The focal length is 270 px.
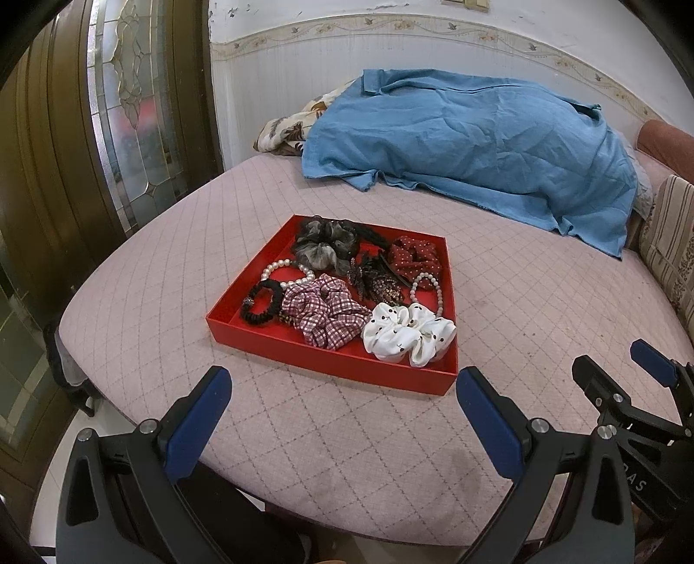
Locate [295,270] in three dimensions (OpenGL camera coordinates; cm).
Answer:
(-6.6, 2.7, -34.5)

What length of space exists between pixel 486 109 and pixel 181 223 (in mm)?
820

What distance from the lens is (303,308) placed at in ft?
0.824

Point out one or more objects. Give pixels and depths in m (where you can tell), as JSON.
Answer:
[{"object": "dark beaded clip", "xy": [372, 282], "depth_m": 0.287}, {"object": "shallow red tray", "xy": [277, 343], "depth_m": 0.224}, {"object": "red-and-white checked scrunchie", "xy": [327, 315], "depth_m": 0.255}, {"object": "pale pink quilted mattress cover", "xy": [521, 304], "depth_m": 0.316}, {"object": "grey gauzy scrunchie", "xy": [323, 244], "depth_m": 0.335}, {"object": "black hair tie", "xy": [261, 302]}]

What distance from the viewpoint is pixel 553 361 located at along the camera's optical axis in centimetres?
24.0

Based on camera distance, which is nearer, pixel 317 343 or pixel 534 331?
pixel 317 343

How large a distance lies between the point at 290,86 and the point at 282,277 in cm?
96.5

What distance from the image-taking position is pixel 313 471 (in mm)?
173

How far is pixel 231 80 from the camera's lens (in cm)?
85.1

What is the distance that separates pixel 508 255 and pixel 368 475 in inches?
16.32

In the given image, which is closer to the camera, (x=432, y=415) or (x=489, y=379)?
(x=432, y=415)

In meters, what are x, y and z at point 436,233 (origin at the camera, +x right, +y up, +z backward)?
(0.162, 0.102, -0.445)

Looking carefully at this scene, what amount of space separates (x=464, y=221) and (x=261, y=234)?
0.392 meters

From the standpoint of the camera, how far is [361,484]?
0.165m

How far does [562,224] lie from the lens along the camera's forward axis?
1.656 feet

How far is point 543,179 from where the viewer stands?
0.480m

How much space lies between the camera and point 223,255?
0.381 meters

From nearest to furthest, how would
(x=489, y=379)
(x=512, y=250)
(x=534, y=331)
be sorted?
(x=489, y=379) < (x=534, y=331) < (x=512, y=250)
